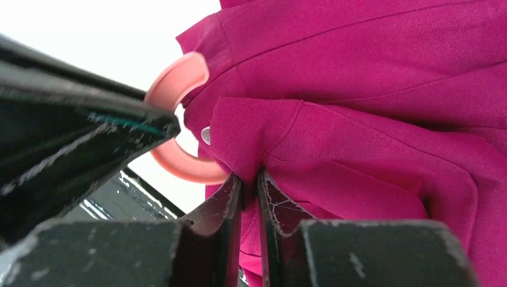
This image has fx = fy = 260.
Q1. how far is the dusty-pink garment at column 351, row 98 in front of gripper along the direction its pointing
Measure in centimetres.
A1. Approximately 3.0 cm.

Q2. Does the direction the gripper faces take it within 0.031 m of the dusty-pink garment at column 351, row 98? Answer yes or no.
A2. No.

